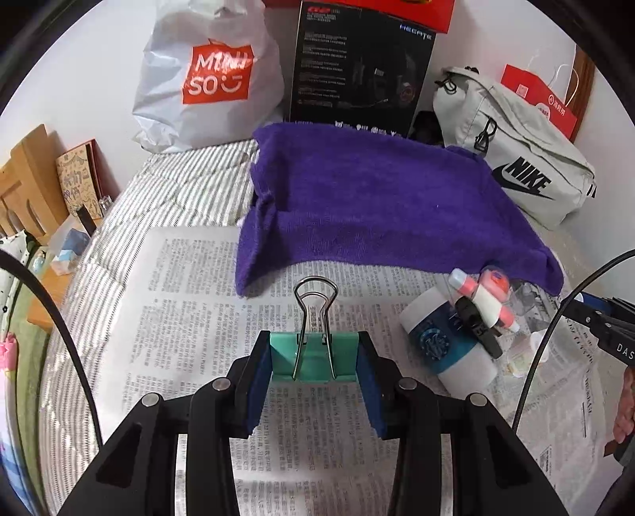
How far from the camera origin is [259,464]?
3.96 inches

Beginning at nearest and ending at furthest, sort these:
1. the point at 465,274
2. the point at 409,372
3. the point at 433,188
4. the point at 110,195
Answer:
1. the point at 409,372
2. the point at 465,274
3. the point at 433,188
4. the point at 110,195

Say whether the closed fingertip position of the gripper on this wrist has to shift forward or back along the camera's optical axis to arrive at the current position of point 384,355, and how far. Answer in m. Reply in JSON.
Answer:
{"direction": "forward", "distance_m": 0.019}

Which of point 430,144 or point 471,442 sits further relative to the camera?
point 430,144

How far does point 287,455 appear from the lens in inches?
4.19

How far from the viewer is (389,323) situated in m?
0.165

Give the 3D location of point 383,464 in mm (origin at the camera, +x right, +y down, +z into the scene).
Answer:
(40, 108, 104)

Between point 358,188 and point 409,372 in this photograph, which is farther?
point 358,188

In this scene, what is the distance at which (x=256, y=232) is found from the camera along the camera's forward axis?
145 mm

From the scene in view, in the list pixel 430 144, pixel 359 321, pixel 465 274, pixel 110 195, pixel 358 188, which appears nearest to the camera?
pixel 359 321

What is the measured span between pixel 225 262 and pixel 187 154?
230mm

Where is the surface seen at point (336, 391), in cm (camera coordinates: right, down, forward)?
(1.4, 6.9, 13.3)

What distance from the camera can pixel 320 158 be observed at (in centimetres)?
28.3

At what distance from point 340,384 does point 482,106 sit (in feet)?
1.419

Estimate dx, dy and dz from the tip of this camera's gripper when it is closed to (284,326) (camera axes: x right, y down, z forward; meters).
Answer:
(-0.019, -0.002, 0.026)

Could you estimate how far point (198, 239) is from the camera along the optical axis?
7.45 inches

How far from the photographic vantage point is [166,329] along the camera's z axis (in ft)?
0.466

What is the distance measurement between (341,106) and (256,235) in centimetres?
30.8

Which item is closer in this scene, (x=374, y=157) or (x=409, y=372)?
(x=409, y=372)

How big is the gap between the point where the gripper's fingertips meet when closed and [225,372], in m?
0.058

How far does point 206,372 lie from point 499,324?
0.235 m

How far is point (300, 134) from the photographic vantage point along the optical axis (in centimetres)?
28.2

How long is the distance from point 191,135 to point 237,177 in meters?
0.119

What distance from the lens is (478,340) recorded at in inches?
4.72

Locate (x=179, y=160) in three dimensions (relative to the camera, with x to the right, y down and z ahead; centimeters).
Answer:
(-18.9, -16.2, 27.7)

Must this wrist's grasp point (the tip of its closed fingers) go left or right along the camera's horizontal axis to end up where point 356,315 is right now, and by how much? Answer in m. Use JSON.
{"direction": "right", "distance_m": 0.030}

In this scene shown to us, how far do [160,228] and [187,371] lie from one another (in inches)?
5.32
